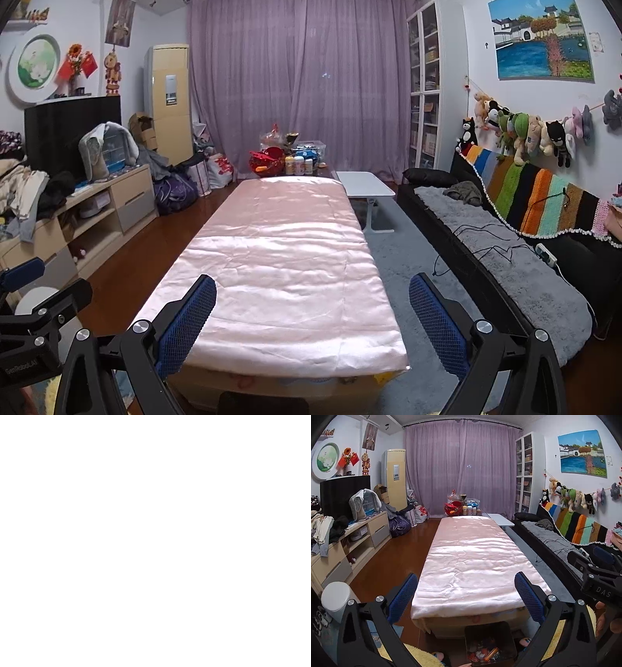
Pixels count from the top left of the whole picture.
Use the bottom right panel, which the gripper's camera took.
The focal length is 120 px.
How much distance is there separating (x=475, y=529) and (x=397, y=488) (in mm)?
1935

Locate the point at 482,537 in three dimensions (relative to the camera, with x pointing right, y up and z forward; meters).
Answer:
(0.108, 0.016, 0.814)

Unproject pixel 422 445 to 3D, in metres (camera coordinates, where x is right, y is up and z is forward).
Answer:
(-0.997, 2.114, 1.896)

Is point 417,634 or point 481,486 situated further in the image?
point 481,486

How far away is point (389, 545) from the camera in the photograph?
1.536 metres

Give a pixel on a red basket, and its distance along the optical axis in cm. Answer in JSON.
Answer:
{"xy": [454, 508], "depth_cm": 132.2}

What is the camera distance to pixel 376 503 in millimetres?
1341

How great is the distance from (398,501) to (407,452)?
1.229 meters

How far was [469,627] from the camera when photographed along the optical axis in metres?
0.407

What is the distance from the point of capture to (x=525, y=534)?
1559mm

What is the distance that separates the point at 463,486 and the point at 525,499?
1344mm

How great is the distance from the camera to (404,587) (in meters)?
0.088

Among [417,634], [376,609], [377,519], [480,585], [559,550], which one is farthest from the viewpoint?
[377,519]

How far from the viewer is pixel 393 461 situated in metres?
1.595

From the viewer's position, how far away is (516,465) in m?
2.186

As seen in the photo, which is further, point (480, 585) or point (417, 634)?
point (417, 634)

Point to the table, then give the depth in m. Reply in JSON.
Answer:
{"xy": [468, 562], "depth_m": 0.568}

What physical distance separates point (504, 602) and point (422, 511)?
2476 mm

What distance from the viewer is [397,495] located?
192.8 centimetres

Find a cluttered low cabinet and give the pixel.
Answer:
(350, 539)

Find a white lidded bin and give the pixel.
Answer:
(336, 598)

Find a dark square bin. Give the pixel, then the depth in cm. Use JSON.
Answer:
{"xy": [490, 630], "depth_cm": 38.9}
